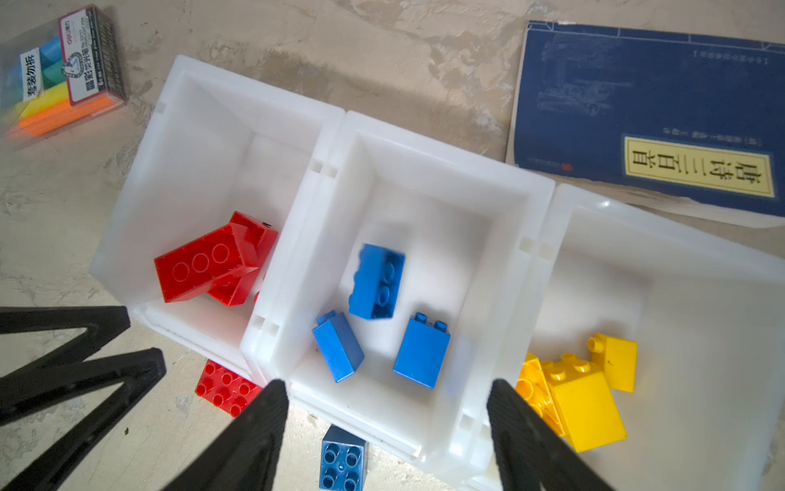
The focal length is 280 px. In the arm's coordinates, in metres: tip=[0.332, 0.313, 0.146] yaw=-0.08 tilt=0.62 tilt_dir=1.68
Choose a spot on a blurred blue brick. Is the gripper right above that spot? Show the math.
Blurred blue brick: at (376, 280)
Spot straight below the gripper: (404, 337)
Gap right in the image ≈ -0.019 m
Gap up in the image ≈ 0.039 m
Image right, in the arm's axes = (cos(yaw), sin(yaw)) = (cos(-0.08), sin(-0.08)) = (0.997, -0.080)
Image up, in the arm's axes = (-sin(yaw), cos(yaw)) = (0.080, 0.997)
Move = gap right × image right + gap up × image up = -0.019 × (0.997, -0.080) + 0.039 × (0.080, 0.997) = (-0.016, 0.040) m
Goal = tip + move = (0.332, 0.313) + (-0.016, 0.040) = (0.316, 0.353) m
Length of the move = √((-0.016)² + 0.040²) = 0.043 m
Lined up (within 0.02 m)? 0.043 ≥ 0.02, so no
